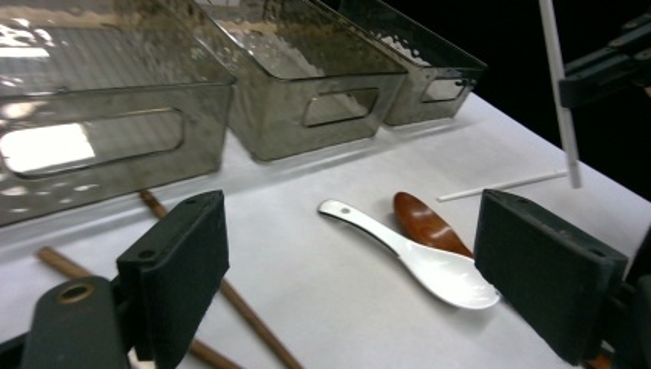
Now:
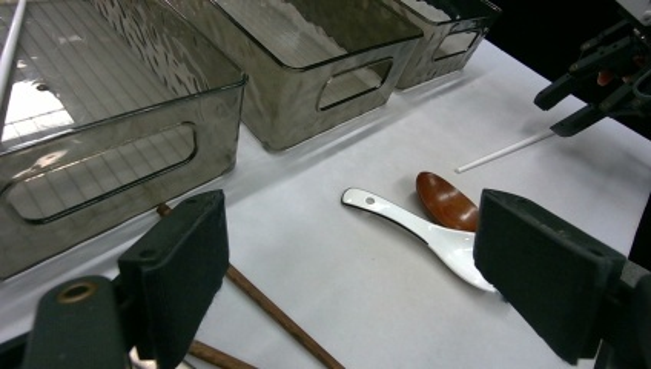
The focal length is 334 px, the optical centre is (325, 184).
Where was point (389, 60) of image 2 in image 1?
[374, 91]
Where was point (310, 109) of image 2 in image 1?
[297, 125]
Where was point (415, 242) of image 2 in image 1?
[387, 254]
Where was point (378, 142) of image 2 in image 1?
[362, 166]
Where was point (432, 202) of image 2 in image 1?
[407, 219]
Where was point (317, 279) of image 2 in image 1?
[282, 274]
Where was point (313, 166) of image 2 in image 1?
[296, 179]
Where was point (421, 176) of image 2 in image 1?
[399, 195]
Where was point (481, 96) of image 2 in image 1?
[469, 141]
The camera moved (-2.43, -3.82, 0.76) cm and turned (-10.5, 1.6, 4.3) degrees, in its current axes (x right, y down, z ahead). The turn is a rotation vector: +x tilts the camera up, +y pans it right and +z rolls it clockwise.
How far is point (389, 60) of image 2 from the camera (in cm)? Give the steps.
Same point in image 1: (374, 91)
Lens distortion: small
Without the rotation = (374, 91) rotated by (10.5, -1.6, -4.3) degrees = (358, 18)
Shift in y = 18 - 60 = -42 px
Pixels from centre = 18 - 184 = -166 px
Depth = (focal length * move down - pixels from centre * move ahead) / shift = (334 * (-3.82) - (-166) * 0.76) / (-42) = (-1275.88 - (-126.16)) / (-42) = -1149.72 / (-42) = 27.4 cm
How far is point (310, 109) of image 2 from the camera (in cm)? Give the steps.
Same point in image 1: (297, 125)
Lens distortion: small
Without the rotation = (297, 125) rotated by (10.5, -1.6, -4.3) degrees = (279, 62)
Shift in y = 62 - 109 = -47 px
Pixels from centre = 62 - 184 = -122 px
Depth = (focal length * move down - pixels from centre * move ahead) / shift = (334 * (-3.82) - (-122) * 0.76) / (-47) = (-1275.88 - (-92.72)) / (-47) = -1183.16 / (-47) = 25.2 cm
